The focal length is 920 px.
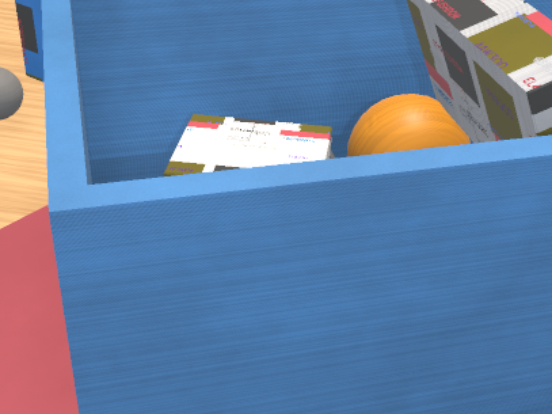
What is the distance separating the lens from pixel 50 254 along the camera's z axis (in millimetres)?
576

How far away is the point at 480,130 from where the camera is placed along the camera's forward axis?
1.651 feet

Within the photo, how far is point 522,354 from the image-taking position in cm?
43.4

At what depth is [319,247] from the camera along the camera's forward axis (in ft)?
1.202

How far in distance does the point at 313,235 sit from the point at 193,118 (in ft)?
0.690

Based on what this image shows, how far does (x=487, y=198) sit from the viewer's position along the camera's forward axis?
37.1 cm

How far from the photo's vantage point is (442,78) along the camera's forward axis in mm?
539

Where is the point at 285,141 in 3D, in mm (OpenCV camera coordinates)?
(6, -38, 531)

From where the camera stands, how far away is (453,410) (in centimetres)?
44.7

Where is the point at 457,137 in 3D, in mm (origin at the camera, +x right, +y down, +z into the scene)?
(112, -43, 564)

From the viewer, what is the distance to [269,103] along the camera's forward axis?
612mm

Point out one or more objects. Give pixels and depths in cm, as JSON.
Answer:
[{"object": "box", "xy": [502, 57], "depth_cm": 42.2}]
